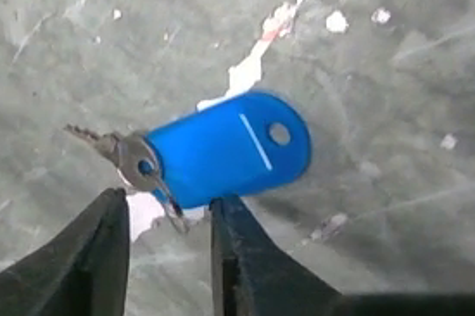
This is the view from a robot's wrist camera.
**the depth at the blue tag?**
Approximately 14.9 cm.

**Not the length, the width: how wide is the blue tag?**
Just about 2.2 cm.

